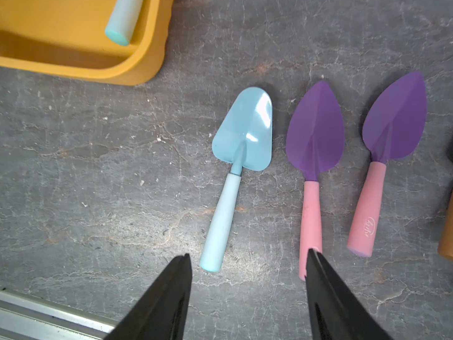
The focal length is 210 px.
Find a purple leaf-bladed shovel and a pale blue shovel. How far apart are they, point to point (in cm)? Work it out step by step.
Purple leaf-bladed shovel: at (396, 118), depth ≈ 26.2 cm
Pale blue shovel: at (241, 145), depth ≈ 25.9 cm
Offset in the image plane ≈ 19.5 cm
Depth offset = 26.2 - 25.9 = 0.3 cm
Straight-line distance = √(offset in the image plane² + depth offset²) = √(19.5² + 0.3²) = 19.5 cm
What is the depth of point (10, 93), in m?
0.266
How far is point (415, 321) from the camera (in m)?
0.262
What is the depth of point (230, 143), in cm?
25.9
